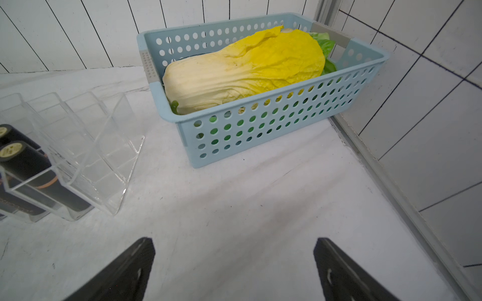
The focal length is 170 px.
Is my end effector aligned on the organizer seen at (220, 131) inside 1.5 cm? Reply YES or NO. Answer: NO
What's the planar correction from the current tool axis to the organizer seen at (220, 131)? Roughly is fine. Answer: The gripper should go 0.02 m left and 0.03 m up.
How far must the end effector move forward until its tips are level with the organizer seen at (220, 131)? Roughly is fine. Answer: I'd say 0.10 m.
